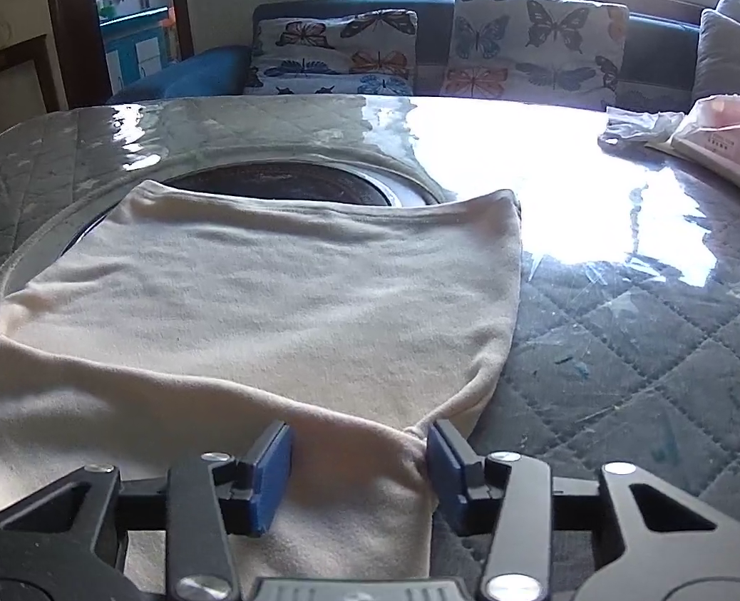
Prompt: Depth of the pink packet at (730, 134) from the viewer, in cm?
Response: 37.0

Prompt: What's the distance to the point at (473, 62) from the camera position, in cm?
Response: 164.8

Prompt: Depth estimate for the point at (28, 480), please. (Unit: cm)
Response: 15.8

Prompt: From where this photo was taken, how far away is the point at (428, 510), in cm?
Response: 14.9

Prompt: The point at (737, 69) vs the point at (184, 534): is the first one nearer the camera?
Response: No

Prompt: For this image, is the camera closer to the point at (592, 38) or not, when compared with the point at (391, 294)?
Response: No

